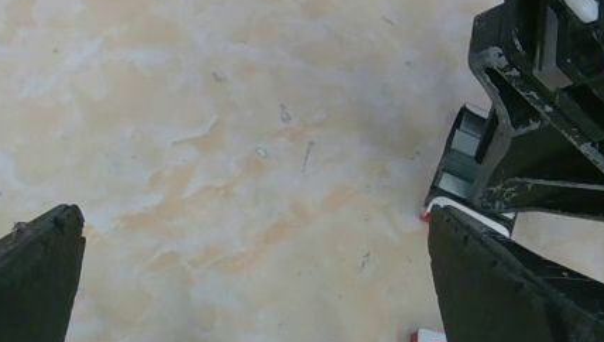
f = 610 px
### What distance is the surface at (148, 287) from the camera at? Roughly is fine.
25cm.

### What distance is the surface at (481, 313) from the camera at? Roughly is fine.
12cm.

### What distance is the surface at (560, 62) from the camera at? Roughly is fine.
16cm.

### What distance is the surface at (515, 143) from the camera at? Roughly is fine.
23cm.

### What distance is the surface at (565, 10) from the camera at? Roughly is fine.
17cm.

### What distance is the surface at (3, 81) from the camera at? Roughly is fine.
28cm.

